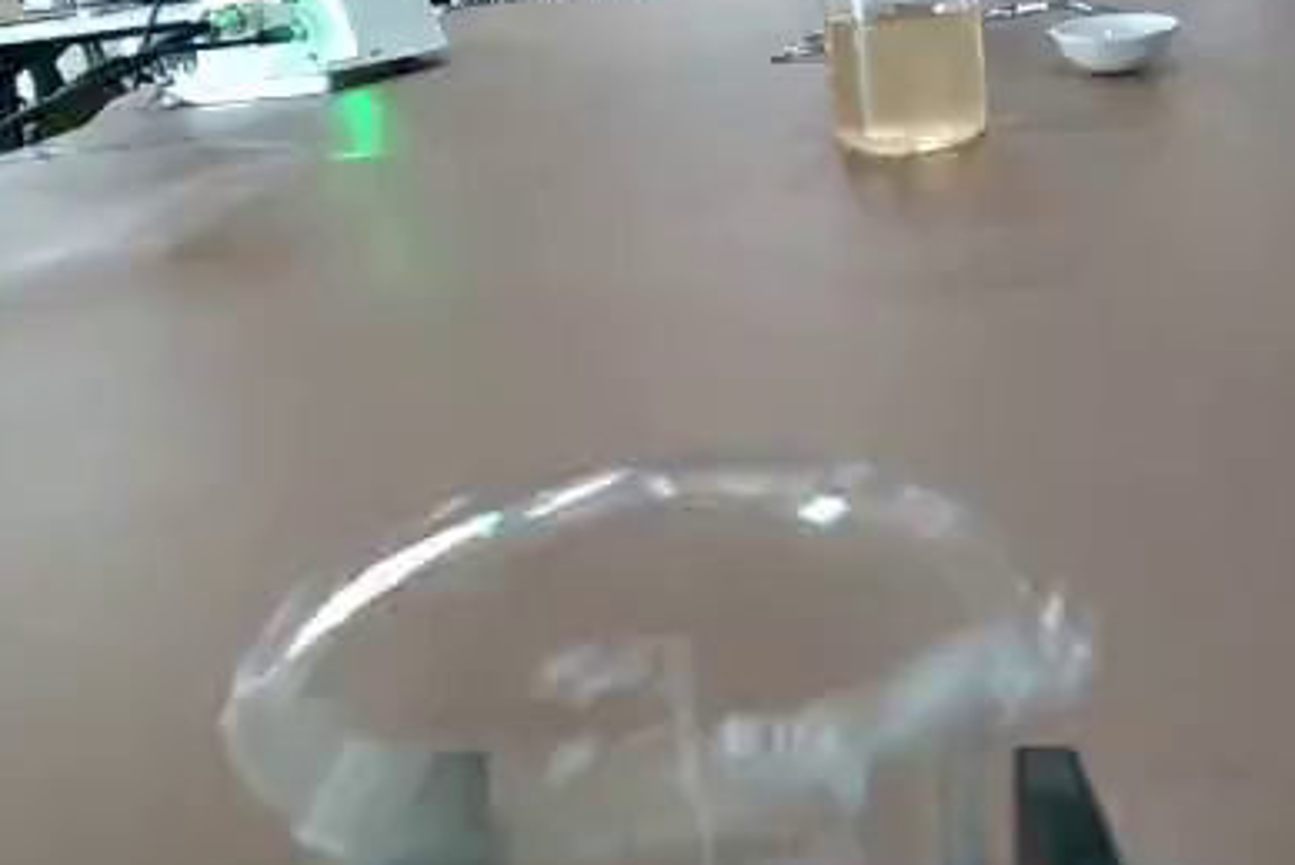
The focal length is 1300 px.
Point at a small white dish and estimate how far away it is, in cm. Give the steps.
Position in the image: (1116, 41)
Opposite edges: (1056, 45), (1169, 45)
Apparent size = 1169 - 1056 = 113 px
Actual size ≈ 5.8 cm
Depth = focal length × actual size / apparent size = 1300 × 5.8 / 113 = 66.7 cm
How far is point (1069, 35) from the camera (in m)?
0.698
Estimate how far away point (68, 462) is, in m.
0.342
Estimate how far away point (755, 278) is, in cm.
42.7
